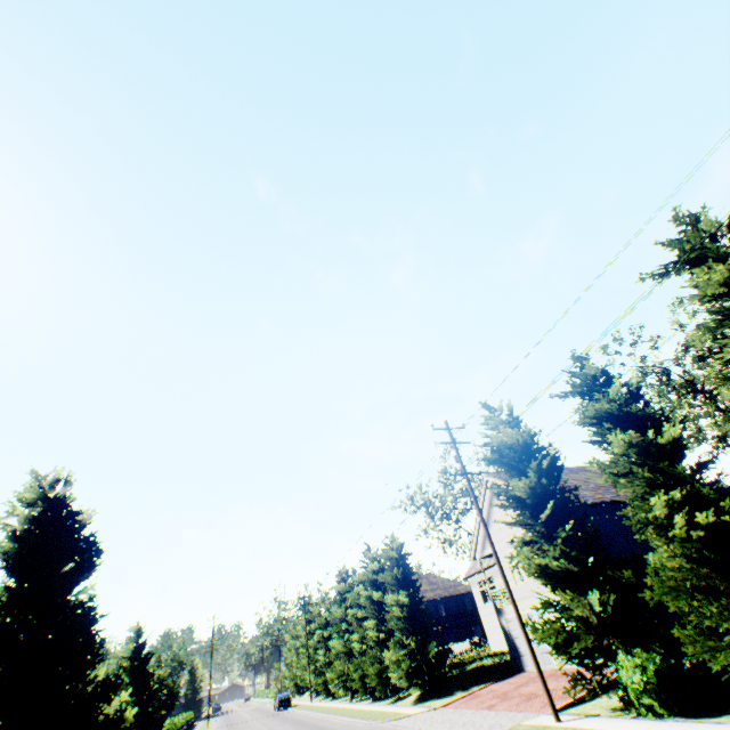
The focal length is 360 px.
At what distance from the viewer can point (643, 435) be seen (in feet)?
41.3

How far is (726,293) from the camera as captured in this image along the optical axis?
9.98m

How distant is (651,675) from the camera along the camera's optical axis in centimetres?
1070

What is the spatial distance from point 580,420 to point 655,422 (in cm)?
224

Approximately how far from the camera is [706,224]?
10.7 metres

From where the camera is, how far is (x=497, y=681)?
22781mm

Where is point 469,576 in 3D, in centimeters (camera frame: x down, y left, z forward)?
(2078, -1025, 3584)

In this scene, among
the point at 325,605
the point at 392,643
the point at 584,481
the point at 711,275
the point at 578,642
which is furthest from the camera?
the point at 325,605

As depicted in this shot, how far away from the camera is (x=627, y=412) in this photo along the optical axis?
12281 millimetres

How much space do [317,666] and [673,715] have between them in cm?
5275

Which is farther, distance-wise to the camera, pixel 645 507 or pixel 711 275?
pixel 645 507

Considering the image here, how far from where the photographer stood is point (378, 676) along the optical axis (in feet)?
95.3

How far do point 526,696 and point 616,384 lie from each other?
15928mm

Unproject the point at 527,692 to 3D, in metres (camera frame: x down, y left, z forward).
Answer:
(16.24, -8.05, 18.08)

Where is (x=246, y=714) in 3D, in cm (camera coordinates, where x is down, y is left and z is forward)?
(5244, 1771, 5475)

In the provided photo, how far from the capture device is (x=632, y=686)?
10883mm

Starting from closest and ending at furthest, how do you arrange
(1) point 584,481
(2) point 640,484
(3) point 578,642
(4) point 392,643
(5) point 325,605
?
(2) point 640,484 < (3) point 578,642 < (1) point 584,481 < (4) point 392,643 < (5) point 325,605

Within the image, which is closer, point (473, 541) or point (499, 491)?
point (499, 491)

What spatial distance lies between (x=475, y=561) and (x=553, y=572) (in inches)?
1044

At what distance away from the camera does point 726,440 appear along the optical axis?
2589cm

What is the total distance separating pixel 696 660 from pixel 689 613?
7.93 feet

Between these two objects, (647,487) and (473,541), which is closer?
(647,487)

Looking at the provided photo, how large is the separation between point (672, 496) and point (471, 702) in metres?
17.8
